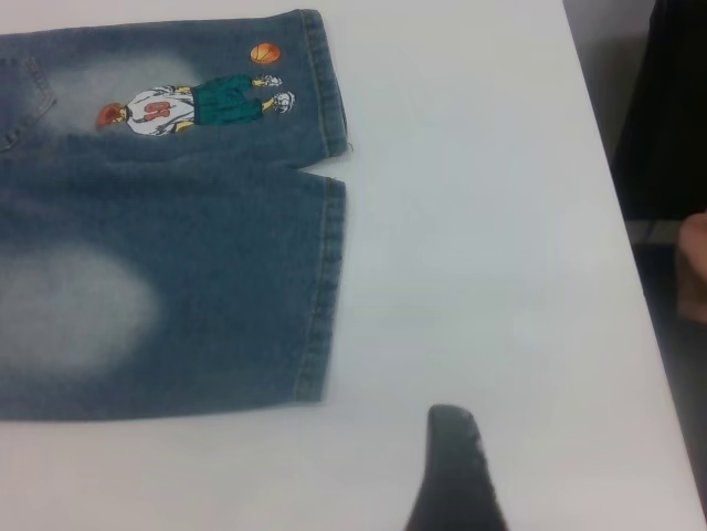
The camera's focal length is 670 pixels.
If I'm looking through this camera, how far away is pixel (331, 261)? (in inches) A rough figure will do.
About 19 in from the camera.
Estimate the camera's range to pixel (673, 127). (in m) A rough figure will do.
Somewhere near 0.75 m.
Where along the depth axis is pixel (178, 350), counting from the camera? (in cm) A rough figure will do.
46 cm or so.
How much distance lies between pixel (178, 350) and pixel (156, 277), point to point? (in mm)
I'd say 64 mm.
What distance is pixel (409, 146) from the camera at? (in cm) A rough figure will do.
Depth: 55 cm.
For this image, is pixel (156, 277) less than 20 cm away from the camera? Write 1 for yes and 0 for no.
0
